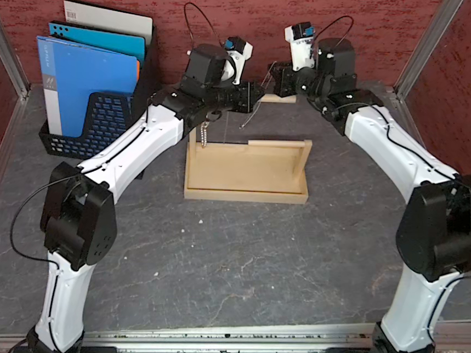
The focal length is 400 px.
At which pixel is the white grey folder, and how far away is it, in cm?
(106, 20), 99.7 cm
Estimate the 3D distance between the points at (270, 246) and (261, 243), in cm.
2.2
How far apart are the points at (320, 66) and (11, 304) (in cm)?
78.9
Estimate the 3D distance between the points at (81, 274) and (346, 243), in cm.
62.6
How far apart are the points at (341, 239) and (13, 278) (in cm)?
74.4
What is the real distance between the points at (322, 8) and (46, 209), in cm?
85.6
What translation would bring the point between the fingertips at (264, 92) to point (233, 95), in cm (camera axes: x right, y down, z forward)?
-7.5, 1.2, -9.2
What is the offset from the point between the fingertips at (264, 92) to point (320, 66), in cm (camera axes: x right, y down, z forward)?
7.9, -3.7, -13.5
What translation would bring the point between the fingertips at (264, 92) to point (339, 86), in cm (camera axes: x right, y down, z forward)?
10.8, 0.0, -14.8
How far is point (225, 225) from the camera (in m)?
0.947
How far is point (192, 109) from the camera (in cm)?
64.8
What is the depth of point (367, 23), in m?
1.095
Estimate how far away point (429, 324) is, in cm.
60.4
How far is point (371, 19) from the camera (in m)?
1.079
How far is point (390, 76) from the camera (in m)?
1.242
